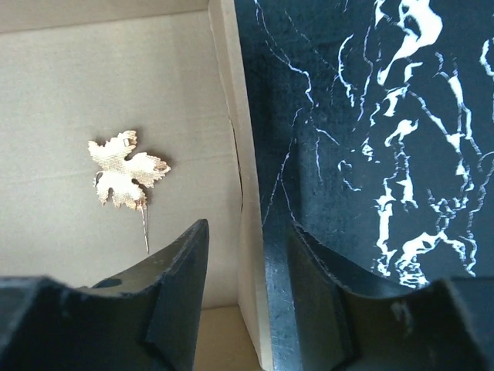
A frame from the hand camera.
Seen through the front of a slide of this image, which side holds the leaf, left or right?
Left
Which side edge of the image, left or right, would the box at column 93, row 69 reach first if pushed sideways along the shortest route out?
Left
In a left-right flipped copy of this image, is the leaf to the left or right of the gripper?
Right
